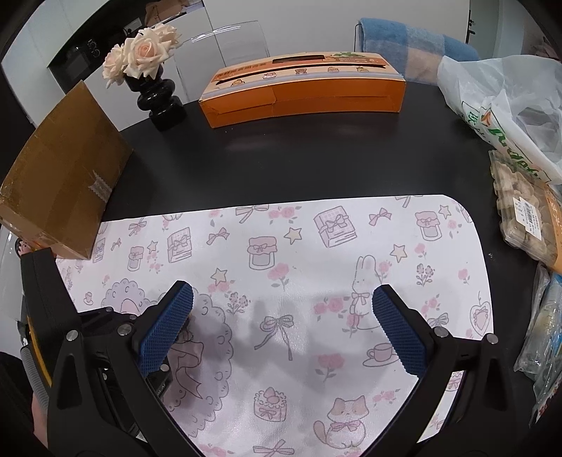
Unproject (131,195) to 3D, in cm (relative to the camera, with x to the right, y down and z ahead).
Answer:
(-26.6, -4.6, 31.3)

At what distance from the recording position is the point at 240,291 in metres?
0.21

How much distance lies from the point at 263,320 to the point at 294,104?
30.5 centimetres

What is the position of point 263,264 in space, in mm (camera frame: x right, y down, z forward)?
(-19, 42, 217)

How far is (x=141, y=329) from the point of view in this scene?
0.07 metres

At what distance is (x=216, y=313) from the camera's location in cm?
19.9

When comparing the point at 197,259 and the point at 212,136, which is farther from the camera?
the point at 212,136

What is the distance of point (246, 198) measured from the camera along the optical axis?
26.0cm

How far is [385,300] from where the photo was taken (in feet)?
0.32

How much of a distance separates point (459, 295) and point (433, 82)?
0.63 m

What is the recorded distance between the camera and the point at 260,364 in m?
0.17

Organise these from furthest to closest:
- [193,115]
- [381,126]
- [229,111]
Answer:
1. [193,115]
2. [229,111]
3. [381,126]

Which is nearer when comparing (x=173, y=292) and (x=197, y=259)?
(x=173, y=292)

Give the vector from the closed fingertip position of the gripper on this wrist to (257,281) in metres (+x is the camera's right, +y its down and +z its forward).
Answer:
(-0.025, 0.022, 0.080)

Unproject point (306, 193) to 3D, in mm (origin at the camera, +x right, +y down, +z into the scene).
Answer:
(29, -33, 248)

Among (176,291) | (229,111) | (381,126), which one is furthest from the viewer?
(229,111)

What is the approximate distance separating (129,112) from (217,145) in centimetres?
136.4

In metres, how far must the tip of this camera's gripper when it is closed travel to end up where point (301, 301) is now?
0.07

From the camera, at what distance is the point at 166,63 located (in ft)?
2.76

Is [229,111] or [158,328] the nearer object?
[158,328]

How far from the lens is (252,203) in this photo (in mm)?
256

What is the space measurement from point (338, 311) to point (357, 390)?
0.267ft

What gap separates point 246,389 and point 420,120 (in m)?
0.45

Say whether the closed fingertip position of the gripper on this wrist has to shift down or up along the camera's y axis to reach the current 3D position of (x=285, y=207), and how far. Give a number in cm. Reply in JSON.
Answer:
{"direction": "up", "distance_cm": 5.4}

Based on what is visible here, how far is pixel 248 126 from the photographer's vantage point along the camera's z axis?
334 mm

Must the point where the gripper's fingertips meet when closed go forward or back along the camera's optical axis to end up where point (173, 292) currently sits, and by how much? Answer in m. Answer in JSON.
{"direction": "back", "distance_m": 0.038}

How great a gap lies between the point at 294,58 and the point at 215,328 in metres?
0.43
